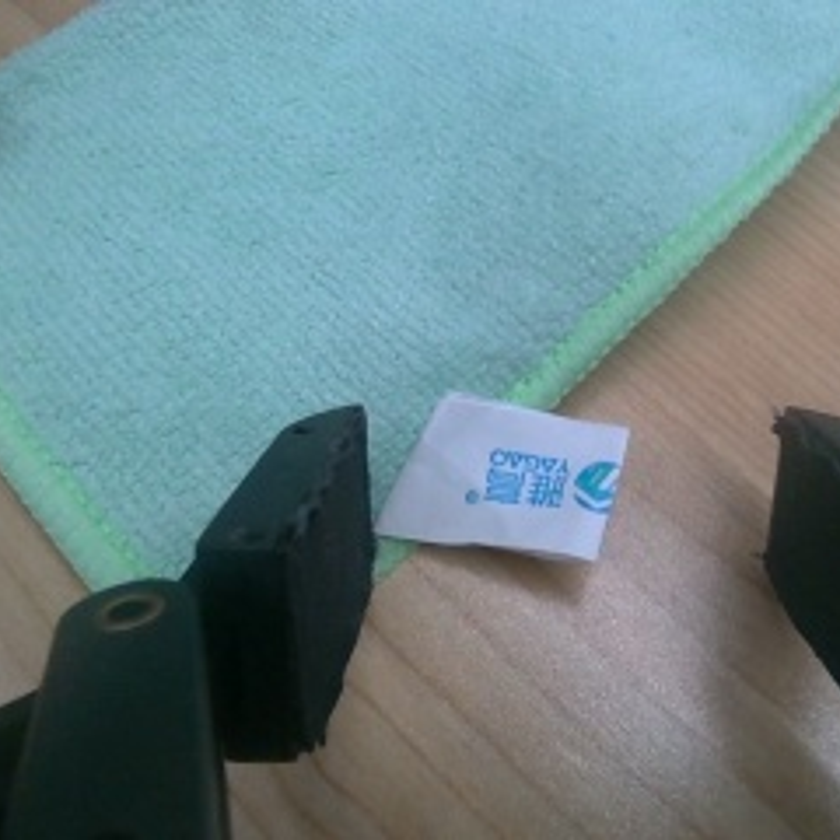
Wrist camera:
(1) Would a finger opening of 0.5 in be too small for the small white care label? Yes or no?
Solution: yes
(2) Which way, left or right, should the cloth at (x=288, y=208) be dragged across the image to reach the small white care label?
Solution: right
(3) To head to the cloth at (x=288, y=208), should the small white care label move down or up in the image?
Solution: up
